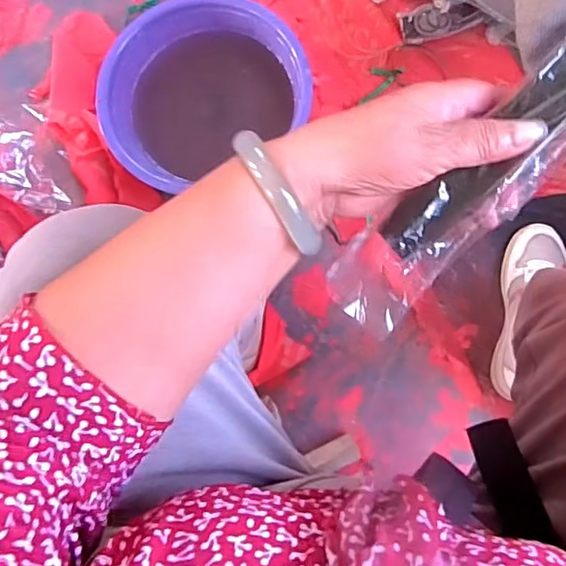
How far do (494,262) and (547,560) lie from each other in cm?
57.2

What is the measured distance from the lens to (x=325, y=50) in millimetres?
836

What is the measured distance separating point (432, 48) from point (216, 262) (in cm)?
70.9

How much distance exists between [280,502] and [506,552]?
115 mm

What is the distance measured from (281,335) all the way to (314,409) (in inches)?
4.59

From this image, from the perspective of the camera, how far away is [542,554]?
10.81 inches

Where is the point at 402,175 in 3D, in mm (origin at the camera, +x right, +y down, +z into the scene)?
(61, -55, 265)

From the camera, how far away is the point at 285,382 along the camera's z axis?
81.8 cm

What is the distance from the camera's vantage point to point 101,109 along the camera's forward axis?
0.76 metres

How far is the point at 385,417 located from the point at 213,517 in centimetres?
54.9

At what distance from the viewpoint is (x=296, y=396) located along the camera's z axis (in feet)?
2.69

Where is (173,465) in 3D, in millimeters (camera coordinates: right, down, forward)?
(-71, 118, 408)

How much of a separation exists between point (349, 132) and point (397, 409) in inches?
24.38

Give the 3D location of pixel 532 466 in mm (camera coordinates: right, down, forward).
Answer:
(174, 122, 387)

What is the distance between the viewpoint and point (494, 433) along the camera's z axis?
40.7 cm

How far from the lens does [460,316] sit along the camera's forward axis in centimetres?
78.5

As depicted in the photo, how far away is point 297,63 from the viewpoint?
72.8 centimetres

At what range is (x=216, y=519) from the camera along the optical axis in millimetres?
299
